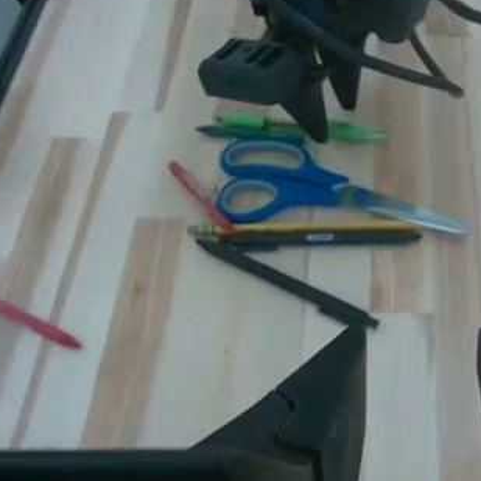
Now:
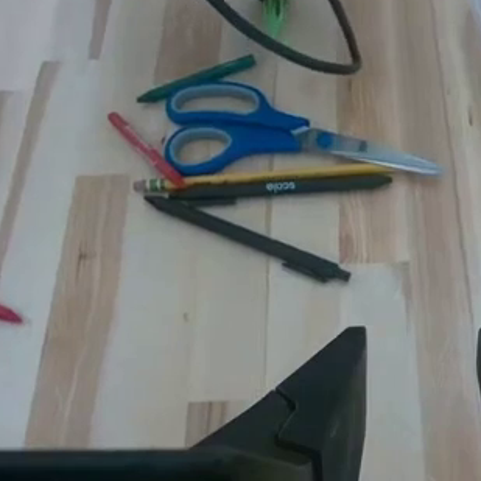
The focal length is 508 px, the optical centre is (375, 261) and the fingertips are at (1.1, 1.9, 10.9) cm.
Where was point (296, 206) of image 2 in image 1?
[332, 256]
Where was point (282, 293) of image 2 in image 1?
[315, 336]
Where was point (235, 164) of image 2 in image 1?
[280, 214]
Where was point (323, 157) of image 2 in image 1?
[359, 212]
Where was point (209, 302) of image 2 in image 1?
[249, 340]
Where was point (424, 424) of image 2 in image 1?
[441, 467]
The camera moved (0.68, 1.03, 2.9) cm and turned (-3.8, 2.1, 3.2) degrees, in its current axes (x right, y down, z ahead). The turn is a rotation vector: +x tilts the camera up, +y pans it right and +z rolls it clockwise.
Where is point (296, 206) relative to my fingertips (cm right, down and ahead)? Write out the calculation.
Same point in image 1: (332, 256)
Lens distortion: small
With the camera's turn undone = (332, 256) rotated by (3.8, -2.1, -3.2) degrees = (312, 225)
Disparity in y = 225 − 206 = 19 px
Pixels from centre = 225 − 261 = -36 px
Depth = (focal length × move down − pixels from centre × move ahead) ÷ disparity = (508 × 1.03 − (-36) × 2.9) ÷ 19 = (523.24 − (-104.4)) ÷ 19 = 627.64 ÷ 19 = 33.0 cm
Right of the camera = (x − centre x) × depth ÷ focal length = (296 − 375) × 33.0 ÷ 508 = -5.1 cm
Down from the camera = (y − centre y) × depth ÷ focal length = (206 − 261) × 33.0 ÷ 508 = -3.6 cm
Offset = (right, down, depth) − fingertips = (-5.1, -3.6, 33.0) − (1.1, 1.9, 10.9) = (-6.2, -5.5, 22.1) cm
Between the fingers? no
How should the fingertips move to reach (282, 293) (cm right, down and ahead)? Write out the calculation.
Same point in image 1: (315, 336)
Lens distortion: small
With the camera's turn undone = (315, 336) rotated by (3.8, -2.1, -3.2) degrees = (300, 306)
Disparity in x = 300 − 282 = 18 px
Pixels from centre = 300 − 375 = -75 px
Depth = (focal length × move right − pixels from centre × move ahead) ÷ disparity = (508 × 0.68 − (-75) × 2.9) ÷ 18 = (345.44 − (-217.5)) ÷ 18 = 562.94 ÷ 18 = 31.3 cm
Right of the camera = (x − centre x) × depth ÷ focal length = (282 − 375) × 31.3 ÷ 508 = -5.7 cm
Down from the camera = (y − centre y) × depth ÷ focal length = (293 − 261) × 31.3 ÷ 508 = 2.0 cm
Offset = (right, down, depth) − fingertips = (-5.7, 2.0, 31.3) − (1.1, 1.9, 10.9) = (-6.8, 0.1, 20.4) cm
Between the fingers? no
